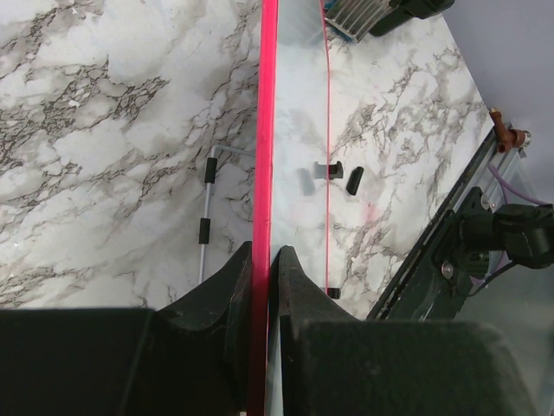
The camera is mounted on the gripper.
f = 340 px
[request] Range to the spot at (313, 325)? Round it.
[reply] 4 cm
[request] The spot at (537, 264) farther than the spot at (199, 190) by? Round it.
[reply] 12 cm
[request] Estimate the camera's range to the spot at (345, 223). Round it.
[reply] 45 cm
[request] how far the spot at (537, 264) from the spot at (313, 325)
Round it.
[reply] 57 cm
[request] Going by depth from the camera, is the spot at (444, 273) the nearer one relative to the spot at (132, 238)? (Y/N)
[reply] N
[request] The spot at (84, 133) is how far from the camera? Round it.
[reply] 30 cm
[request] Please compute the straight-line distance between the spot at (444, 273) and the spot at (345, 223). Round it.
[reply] 22 cm
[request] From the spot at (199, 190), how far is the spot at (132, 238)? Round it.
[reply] 8 cm
